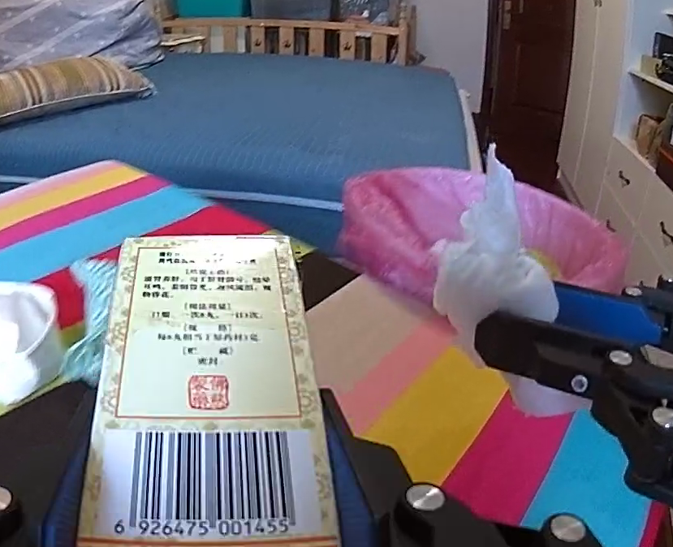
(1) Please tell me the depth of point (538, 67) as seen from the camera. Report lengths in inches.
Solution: 133.7 inches
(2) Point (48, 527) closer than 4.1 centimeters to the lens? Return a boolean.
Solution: False
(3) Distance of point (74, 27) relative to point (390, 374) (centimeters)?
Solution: 193.5 centimeters
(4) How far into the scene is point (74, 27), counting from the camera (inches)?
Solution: 62.2 inches
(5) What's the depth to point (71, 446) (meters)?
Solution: 0.084 meters
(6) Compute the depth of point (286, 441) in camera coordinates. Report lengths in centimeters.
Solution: 10.0 centimeters
